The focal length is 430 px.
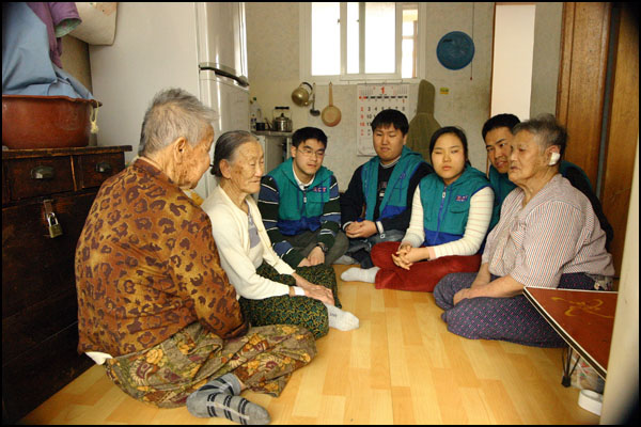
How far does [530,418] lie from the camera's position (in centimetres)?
140

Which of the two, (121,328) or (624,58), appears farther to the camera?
(624,58)

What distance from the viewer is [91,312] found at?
1322 millimetres

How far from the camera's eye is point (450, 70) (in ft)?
17.3

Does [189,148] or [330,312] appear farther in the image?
[330,312]

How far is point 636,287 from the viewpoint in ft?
2.88

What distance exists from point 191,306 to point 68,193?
2.24 ft

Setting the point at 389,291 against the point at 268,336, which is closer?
the point at 268,336

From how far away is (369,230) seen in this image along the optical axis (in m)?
2.99

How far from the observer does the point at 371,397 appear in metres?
1.51

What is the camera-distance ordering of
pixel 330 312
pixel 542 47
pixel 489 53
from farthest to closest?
pixel 489 53 > pixel 542 47 > pixel 330 312

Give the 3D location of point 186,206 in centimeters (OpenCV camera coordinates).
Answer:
(-40, -2, 128)

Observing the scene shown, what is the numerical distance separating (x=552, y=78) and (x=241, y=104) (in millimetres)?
2434

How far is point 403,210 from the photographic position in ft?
9.82

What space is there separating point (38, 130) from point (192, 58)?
131cm

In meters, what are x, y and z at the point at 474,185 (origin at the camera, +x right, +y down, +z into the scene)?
(0.91, -0.17, 2.52)

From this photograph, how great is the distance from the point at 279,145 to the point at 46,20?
11.7ft

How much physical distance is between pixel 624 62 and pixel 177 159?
2196 mm

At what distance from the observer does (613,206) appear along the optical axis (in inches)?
89.6

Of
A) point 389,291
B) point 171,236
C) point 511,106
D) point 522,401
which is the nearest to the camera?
point 171,236

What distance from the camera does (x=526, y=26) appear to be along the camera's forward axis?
20.1 ft

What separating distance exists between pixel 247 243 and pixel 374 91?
4.08 metres

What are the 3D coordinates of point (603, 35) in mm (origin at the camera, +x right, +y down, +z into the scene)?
(1503, -946, 2275)
